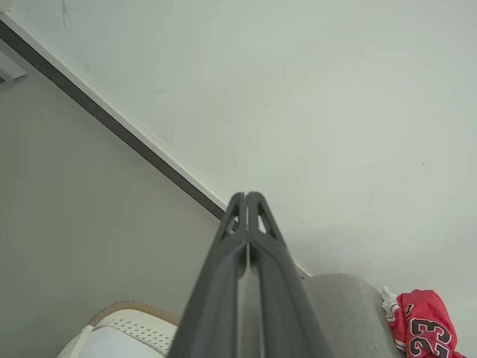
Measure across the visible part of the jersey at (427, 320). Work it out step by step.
Physical size ≈ 12.0 cm
Edges: (393, 333), (447, 314)
Size in the image = √((447 − 393)² + (333 − 314)²) = 57 px
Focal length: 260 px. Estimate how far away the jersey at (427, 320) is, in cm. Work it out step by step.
Distance from the camera = focal length × physical size / size in the image = 260 × 12.0 / 57 = 54.7 cm
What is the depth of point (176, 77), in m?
0.61
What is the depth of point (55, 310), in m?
0.41
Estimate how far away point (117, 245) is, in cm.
55.6
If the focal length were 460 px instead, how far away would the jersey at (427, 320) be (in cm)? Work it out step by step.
Distance from the camera = focal length × physical size / size in the image = 460 × 12.0 / 57 = 96.8 cm
